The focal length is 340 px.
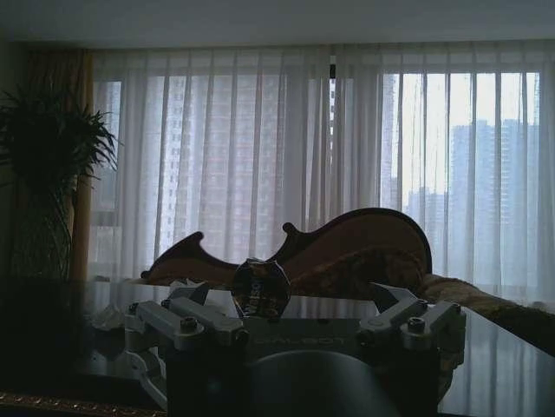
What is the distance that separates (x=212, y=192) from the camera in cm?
268.1

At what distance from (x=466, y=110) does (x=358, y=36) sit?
0.978 meters

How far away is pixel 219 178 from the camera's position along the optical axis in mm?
2680

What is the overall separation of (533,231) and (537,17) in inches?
54.43

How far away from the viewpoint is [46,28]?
2366mm

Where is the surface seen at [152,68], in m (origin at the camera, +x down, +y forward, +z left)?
(-1.176, 2.782, 1.006)

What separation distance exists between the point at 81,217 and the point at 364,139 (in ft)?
7.606

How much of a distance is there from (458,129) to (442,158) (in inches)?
9.72

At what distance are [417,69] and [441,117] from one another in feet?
1.368

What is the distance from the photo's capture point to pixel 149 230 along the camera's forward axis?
2.724 metres

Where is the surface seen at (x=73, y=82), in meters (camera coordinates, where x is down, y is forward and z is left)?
(-1.028, 2.684, 1.604)

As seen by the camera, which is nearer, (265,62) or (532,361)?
(532,361)

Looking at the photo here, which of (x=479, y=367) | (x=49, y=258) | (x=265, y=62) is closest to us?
(x=479, y=367)

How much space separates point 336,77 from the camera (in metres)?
2.636

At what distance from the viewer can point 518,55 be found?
2470mm

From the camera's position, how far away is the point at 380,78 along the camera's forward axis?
260.0 centimetres

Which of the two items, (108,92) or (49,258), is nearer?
(49,258)

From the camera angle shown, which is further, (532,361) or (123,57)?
(123,57)

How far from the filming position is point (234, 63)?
270.3 cm

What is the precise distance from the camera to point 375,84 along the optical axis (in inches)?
102.57

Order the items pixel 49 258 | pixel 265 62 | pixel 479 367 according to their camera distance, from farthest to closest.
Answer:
pixel 265 62 > pixel 49 258 > pixel 479 367

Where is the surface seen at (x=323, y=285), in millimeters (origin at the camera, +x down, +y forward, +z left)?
(373, 1698, -245)

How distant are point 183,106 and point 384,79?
1596mm
